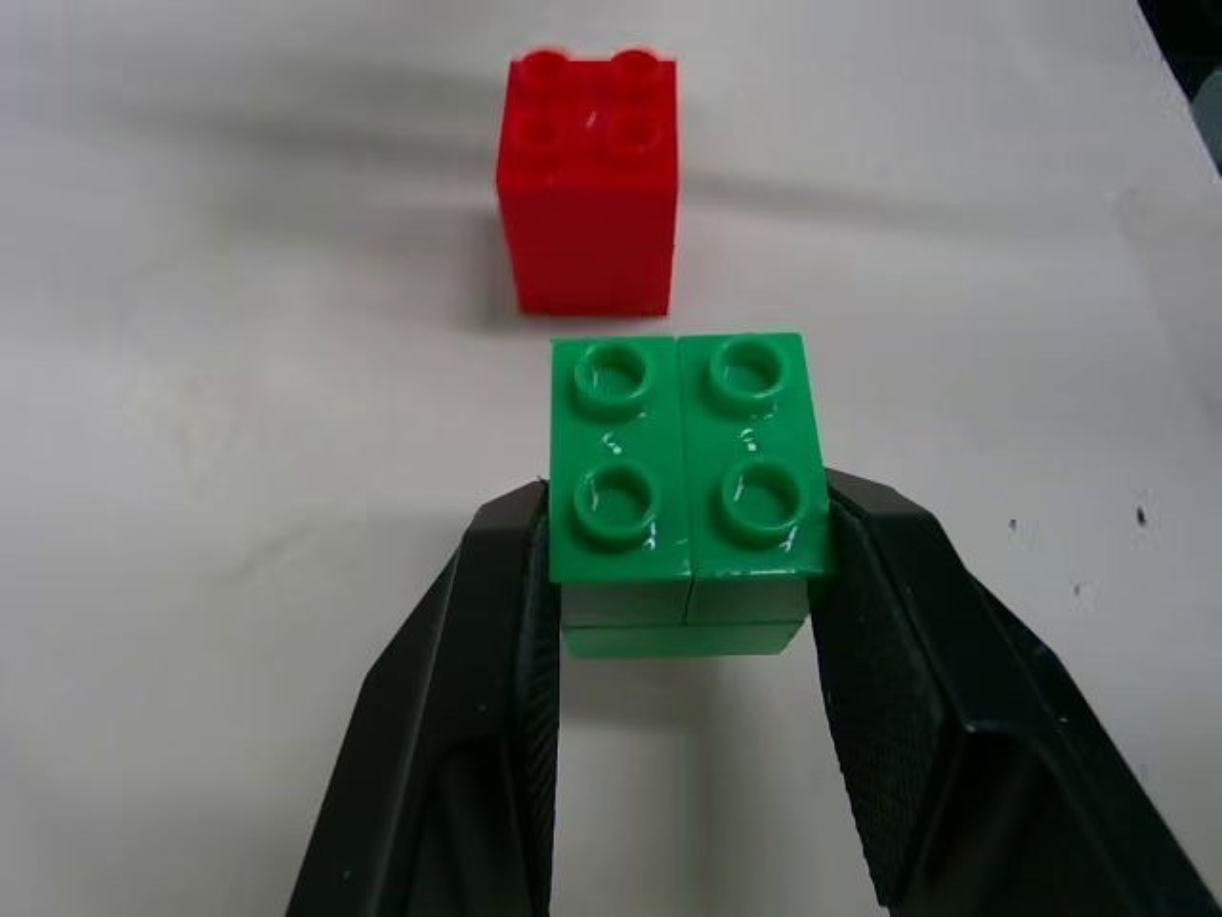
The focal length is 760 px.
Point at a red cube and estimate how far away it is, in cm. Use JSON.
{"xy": [587, 163], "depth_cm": 12.7}
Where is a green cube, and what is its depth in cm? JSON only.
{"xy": [621, 545], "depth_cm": 8.2}
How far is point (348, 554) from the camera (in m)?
0.135
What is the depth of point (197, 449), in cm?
14.6
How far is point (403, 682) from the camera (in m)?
0.066
